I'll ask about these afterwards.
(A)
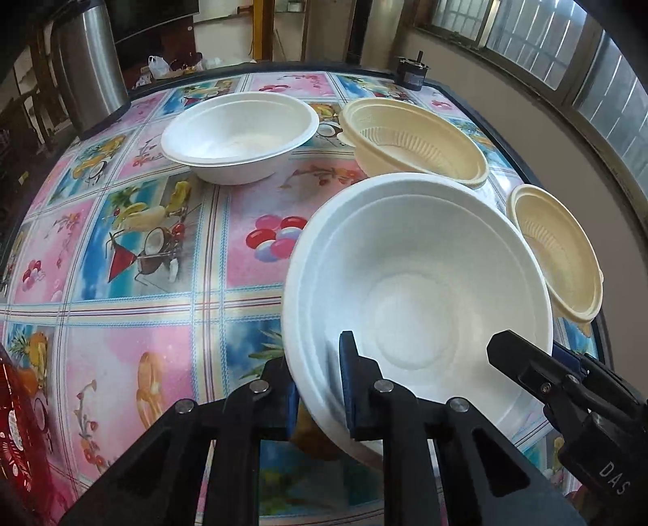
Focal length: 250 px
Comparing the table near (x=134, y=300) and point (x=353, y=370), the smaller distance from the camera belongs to point (x=353, y=370).
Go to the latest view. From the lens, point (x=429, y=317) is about 145 millimeters away.
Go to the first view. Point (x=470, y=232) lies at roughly 134 millimeters from the camera.
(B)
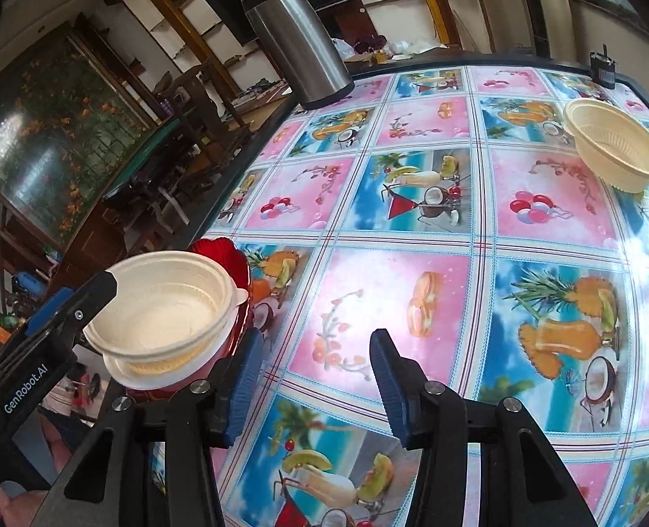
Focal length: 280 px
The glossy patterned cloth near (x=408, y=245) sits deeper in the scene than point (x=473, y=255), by 33 millimeters.
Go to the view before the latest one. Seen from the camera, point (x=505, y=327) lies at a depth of 122 millimeters.
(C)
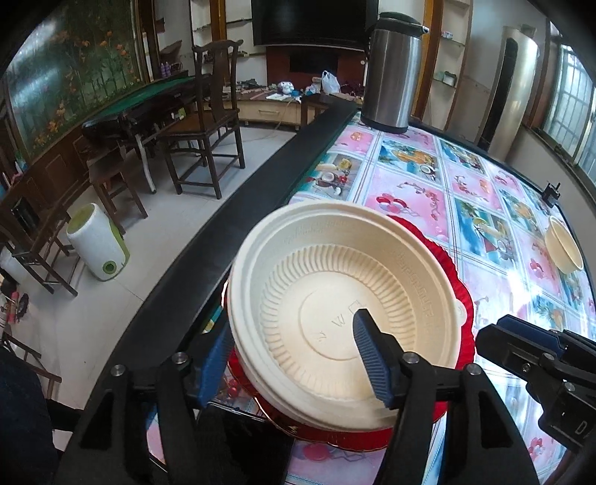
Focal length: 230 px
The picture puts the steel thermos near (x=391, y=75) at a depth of 354 millimeters.
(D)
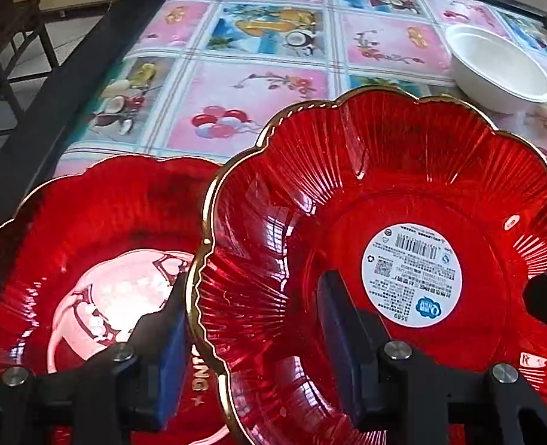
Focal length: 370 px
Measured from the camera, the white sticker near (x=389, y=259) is 138 millimeters away.
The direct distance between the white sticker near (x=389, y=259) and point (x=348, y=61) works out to 272 millimeters.
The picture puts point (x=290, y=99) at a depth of 305 millimeters.
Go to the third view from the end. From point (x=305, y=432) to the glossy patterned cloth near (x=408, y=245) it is 172 millimeters.
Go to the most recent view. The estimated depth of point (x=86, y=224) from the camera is 205 millimeters.
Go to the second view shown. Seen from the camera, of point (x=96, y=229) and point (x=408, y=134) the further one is point (x=96, y=229).
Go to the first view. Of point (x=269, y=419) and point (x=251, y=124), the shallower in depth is point (x=269, y=419).
